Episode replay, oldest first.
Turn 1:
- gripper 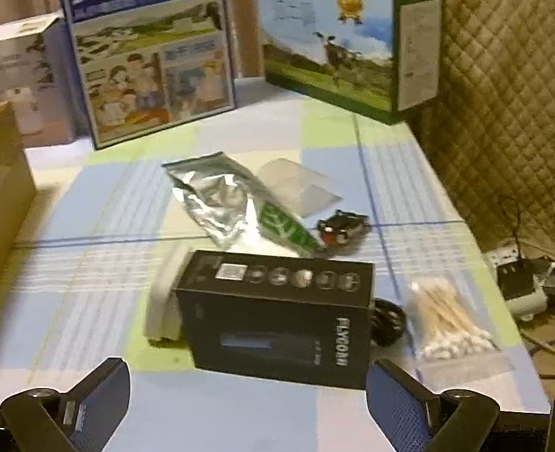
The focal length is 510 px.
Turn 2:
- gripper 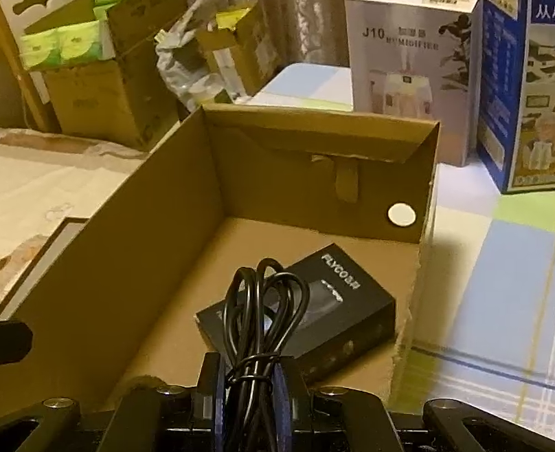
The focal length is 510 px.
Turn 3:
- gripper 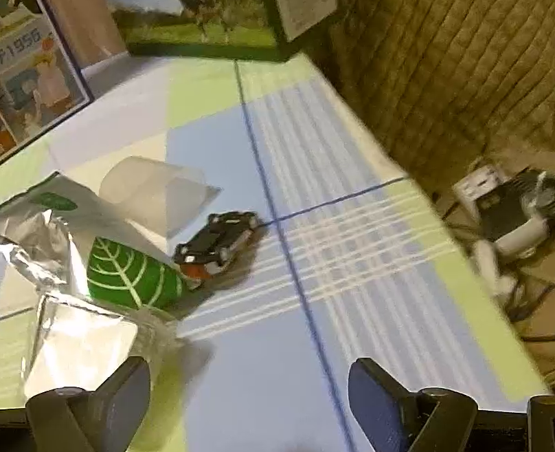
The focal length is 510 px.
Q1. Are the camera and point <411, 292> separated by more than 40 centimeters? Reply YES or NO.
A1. NO

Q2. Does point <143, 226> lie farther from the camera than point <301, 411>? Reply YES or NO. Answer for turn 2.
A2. YES

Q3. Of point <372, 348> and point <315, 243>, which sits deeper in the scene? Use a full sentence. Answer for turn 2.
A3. Between point <372, 348> and point <315, 243>, the greater distance from the camera belongs to point <315, 243>.

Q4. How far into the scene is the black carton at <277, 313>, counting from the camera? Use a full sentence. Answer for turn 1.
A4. The estimated depth of the black carton at <277, 313> from the camera is 32.0 centimeters.

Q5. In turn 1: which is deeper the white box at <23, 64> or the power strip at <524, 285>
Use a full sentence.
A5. Of the white box at <23, 64> and the power strip at <524, 285>, the one sitting further away is the power strip.

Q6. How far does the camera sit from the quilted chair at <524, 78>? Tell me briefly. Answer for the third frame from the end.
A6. The depth of the quilted chair at <524, 78> is 81.5 centimeters.

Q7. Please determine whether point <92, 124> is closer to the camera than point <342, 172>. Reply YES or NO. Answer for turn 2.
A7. NO

